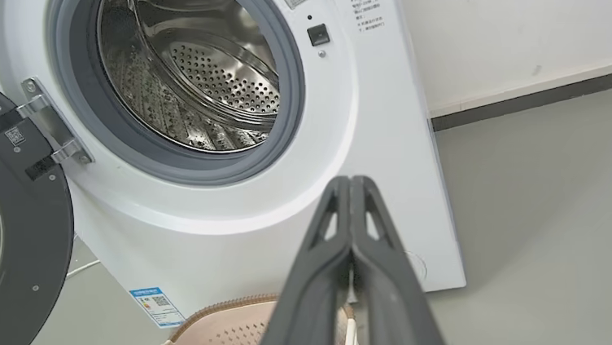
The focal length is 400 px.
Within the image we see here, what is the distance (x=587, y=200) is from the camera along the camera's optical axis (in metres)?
0.737

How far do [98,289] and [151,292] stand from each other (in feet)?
1.499

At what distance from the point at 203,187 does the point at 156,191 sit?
0.081 meters

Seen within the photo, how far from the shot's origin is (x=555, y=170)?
83.6 cm

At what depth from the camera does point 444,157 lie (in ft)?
3.403

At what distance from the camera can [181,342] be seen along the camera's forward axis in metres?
0.645

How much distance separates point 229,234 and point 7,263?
0.290m

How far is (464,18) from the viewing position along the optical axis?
0.968 m

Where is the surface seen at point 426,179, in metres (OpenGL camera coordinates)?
(0.165, -0.010, -0.544)

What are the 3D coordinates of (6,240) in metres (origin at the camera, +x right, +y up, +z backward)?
(-0.391, -0.088, -0.555)

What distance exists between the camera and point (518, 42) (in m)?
0.974

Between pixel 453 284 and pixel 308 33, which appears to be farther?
pixel 453 284

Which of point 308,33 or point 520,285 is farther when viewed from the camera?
point 520,285

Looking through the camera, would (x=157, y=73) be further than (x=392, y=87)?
Yes

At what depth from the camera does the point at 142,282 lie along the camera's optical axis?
777 millimetres

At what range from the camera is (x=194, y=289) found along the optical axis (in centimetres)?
76.2

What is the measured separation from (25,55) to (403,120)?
0.517m

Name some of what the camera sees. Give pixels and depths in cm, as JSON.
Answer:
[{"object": "door", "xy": [31, 218], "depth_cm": 57.9}]
